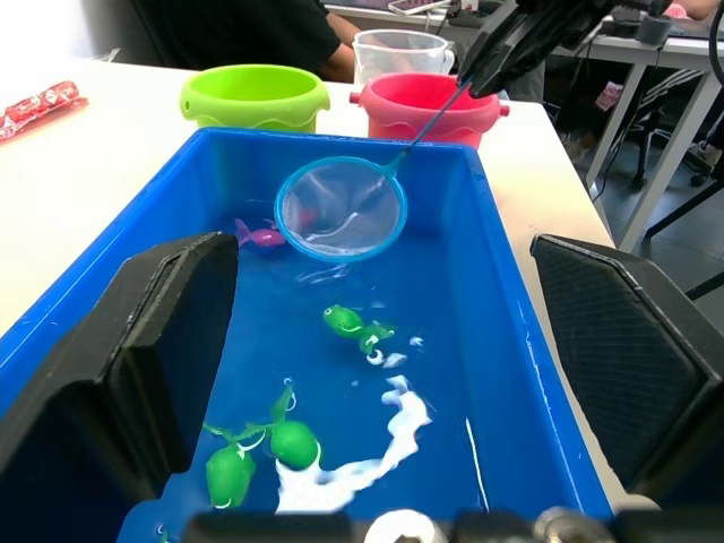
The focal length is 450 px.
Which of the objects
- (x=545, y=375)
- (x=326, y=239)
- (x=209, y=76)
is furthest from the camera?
(x=209, y=76)

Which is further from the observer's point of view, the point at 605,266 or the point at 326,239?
the point at 326,239

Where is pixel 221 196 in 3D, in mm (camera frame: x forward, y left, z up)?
(337, 105, 56)

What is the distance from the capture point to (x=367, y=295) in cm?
27.6

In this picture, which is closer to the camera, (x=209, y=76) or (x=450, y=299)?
(x=450, y=299)

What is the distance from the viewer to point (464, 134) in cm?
32.6

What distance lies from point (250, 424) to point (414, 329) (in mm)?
104

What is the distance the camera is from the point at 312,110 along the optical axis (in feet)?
1.129

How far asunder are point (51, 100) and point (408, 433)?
57.1cm

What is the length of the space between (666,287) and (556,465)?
0.289 feet

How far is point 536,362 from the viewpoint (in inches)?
6.34

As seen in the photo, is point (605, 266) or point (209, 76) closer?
point (605, 266)

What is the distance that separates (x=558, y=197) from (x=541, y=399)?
34.5cm

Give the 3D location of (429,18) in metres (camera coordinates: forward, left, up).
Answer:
(1.042, -0.165, 0.593)

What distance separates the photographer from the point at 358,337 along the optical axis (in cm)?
24.8

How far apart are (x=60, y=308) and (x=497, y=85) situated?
10.65 inches

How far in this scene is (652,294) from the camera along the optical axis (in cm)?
6.6

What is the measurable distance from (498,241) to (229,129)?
20.9 cm

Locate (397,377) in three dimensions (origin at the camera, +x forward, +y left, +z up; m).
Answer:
(0.233, -0.020, -0.057)

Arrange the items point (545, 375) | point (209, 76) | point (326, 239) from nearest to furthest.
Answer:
point (545, 375) < point (326, 239) < point (209, 76)

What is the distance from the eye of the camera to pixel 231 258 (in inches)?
3.62

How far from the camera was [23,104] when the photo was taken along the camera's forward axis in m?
0.500

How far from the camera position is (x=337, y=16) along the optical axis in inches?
39.86
